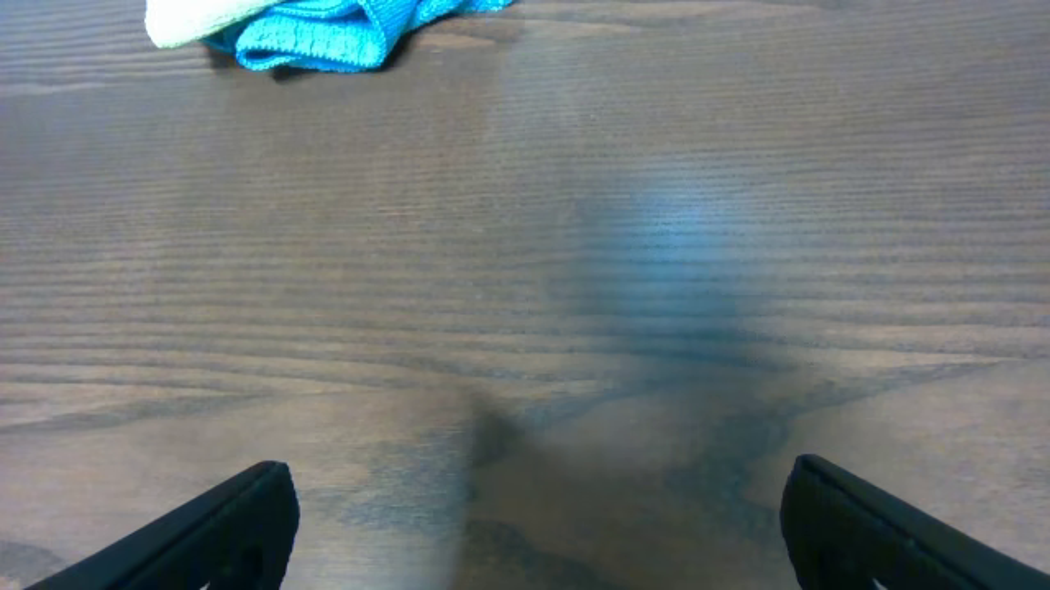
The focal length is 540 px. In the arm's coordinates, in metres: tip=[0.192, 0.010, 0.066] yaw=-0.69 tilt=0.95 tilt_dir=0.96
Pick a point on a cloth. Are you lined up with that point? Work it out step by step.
Cloth: pixel (333, 35)
Going straight down, the gripper lands at: (551, 525)
Error right in the image: about -0.102 m
Error up in the image: about 0.216 m
Image right, in the arm's axes = (cos(yaw), sin(yaw)) = (cos(-0.69), sin(-0.69)) = (0.771, -0.637)
Image up, in the arm's axes = (-sin(yaw), cos(yaw)) = (0.637, 0.771)
Move = error right * image right + error up * image up = -0.102 * (0.771, -0.637) + 0.216 * (0.637, 0.771) = (0.059, 0.232) m
Goal = tip + move = (0.192, 0.010) + (0.059, 0.232) = (0.251, 0.242) m
Length of the move = sqrt(0.059^2 + 0.232^2) = 0.239 m
Lined up (within 0.02 m)? 0.239 >= 0.02, so no
